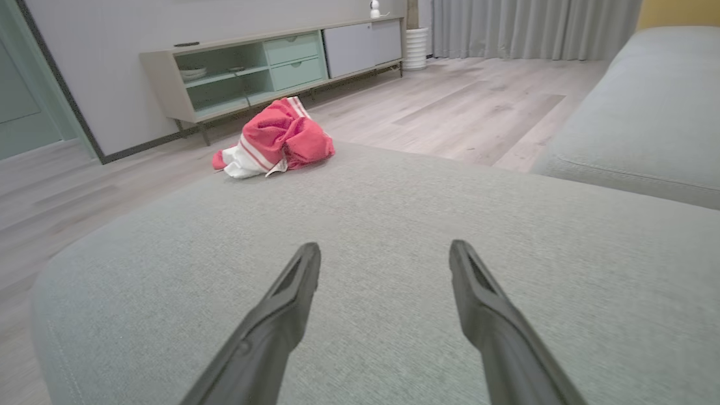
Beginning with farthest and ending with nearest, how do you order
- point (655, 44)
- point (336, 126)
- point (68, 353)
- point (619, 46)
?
point (619, 46)
point (336, 126)
point (655, 44)
point (68, 353)

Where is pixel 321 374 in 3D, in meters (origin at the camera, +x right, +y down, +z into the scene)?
(-0.025, 0.110, 0.199)

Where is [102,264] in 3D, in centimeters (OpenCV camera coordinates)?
(-28.8, 7.0, 36.5)

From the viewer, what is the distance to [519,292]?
21.9 centimetres

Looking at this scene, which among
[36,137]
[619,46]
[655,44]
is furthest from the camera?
[619,46]

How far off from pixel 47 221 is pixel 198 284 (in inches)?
62.08

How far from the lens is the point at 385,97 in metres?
2.47

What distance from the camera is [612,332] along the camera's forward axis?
0.18m

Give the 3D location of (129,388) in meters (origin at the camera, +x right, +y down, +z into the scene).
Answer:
(-0.169, 0.136, 0.229)

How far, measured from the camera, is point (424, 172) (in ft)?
1.41

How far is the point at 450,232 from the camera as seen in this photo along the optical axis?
0.954 ft

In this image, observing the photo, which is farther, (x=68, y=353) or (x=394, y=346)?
(x=68, y=353)

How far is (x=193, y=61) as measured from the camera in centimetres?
195.7

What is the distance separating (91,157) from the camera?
205.0 cm

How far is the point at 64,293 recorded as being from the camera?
343 mm

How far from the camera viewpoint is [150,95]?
1.99 m

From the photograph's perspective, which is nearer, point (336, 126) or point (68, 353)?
point (68, 353)

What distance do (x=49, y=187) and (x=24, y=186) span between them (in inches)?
9.53

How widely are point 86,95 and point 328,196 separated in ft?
6.71

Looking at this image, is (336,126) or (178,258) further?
(336,126)

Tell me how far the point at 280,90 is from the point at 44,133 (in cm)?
184.7

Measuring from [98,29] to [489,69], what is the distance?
9.375 feet

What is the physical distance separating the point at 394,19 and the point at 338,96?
33.44 inches
